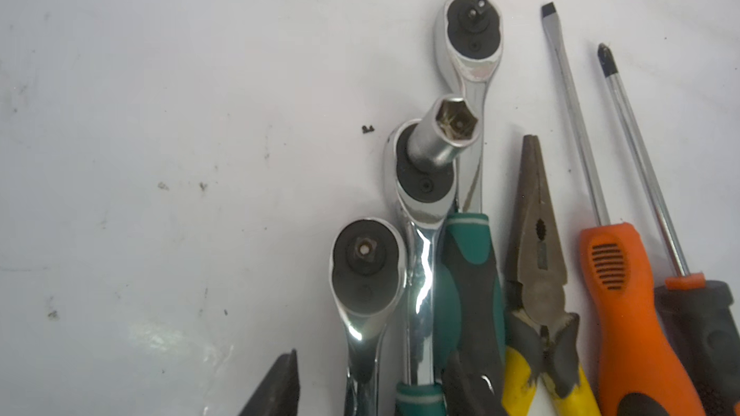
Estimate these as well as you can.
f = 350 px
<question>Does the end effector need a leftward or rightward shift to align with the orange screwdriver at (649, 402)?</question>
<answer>right</answer>
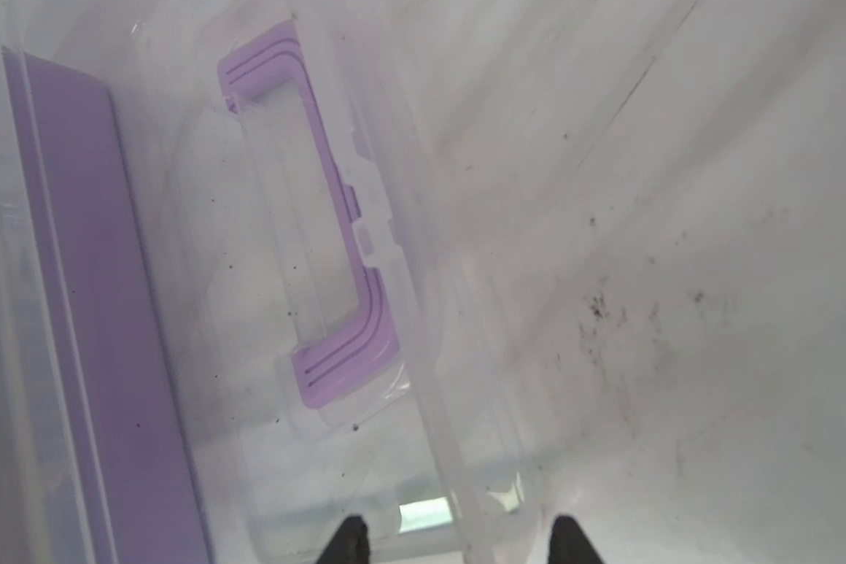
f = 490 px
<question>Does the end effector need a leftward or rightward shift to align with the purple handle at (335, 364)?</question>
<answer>left</answer>
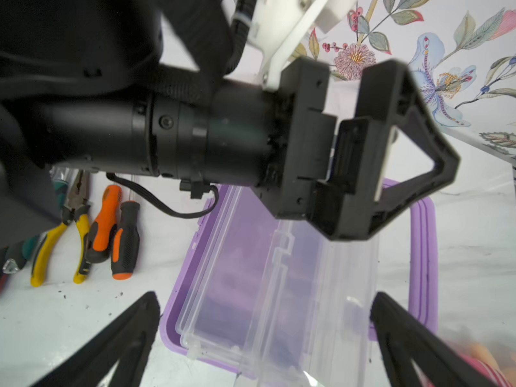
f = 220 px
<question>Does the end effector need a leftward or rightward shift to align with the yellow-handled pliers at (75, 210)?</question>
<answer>left</answer>
